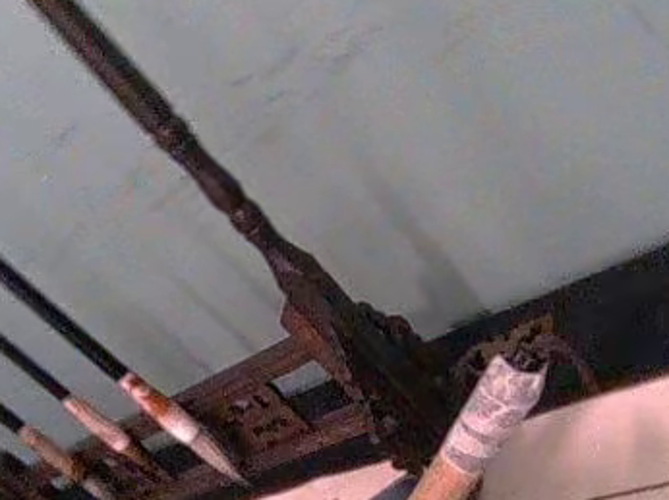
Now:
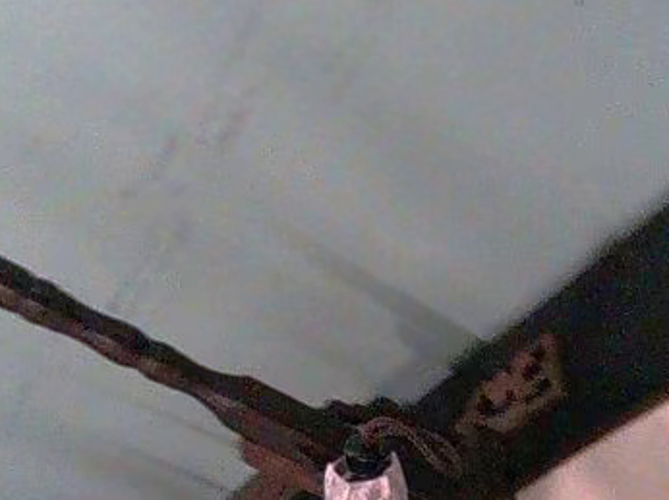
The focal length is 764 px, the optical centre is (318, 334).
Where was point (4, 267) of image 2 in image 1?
[155, 96]
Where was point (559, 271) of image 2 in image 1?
[574, 268]
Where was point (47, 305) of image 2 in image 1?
[177, 137]
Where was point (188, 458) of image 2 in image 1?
[197, 339]
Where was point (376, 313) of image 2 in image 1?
[408, 257]
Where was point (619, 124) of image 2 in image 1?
[666, 155]
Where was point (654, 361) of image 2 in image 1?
[631, 355]
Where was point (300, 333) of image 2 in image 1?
[337, 254]
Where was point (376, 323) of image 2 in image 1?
[404, 265]
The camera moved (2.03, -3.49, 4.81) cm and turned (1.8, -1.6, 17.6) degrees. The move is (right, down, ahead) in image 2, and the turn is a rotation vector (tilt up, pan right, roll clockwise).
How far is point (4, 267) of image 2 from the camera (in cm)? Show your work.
Match in image 1: (155, 96)
Lens distortion: small
Without the rotation = (155, 96) rotated by (-1.8, 1.6, -17.6) degrees = (118, 179)
Disparity in x = 118 − 4 = 114 px
Pixels from centre = 118 − 318 = -200 px
Depth = (focal length × move right − pixels from centre × move ahead) ÷ disparity = (764 × 2.03 − (-200) × 4.81) ÷ 114 = (1550.92 − (-962)) ÷ 114 = 2512.92 ÷ 114 = 22.0 cm
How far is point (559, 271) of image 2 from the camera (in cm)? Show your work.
Match in image 1: (574, 268)
Lens distortion: small
Without the rotation = (574, 268) rotated by (-1.8, 1.6, -17.6) degrees = (568, 213)
Disparity in y = 213 − 271 = -58 px
Pixels from centre = 213 − 334 = -121 px
Depth = (focal length × move down − pixels from centre × move ahead) ÷ disparity = (764 × (-3.49) − (-121) × 4.81) ÷ (-58) = (-2666.36 − (-582.01)) ÷ (-58) = -2084.35 ÷ (-58) = 35.9 cm
